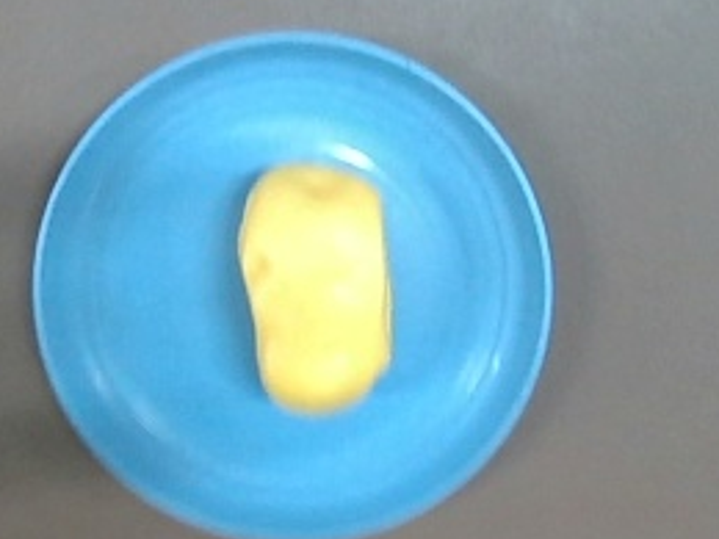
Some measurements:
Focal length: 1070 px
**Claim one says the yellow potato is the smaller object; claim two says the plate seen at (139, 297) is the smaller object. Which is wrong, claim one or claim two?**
claim two

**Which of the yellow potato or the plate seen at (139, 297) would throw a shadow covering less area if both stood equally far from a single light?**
the yellow potato

